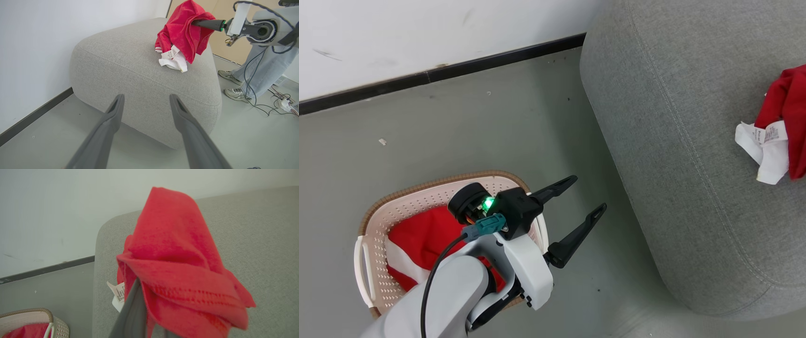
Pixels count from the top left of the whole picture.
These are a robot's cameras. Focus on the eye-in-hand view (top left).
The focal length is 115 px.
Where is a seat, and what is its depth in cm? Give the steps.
Pixel: (130, 63)
Opposite edges: (84, 38), (221, 110)
Size in the image = √((221 - 84)² + (110 - 38)²) = 155 px
Actual size ≈ 49.5 cm
Distance = focal length × actual size / size in the image = 115 × 49.5 / 155 = 36.7 cm
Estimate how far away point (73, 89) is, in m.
0.45
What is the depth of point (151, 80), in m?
0.32
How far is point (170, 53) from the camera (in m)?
0.32
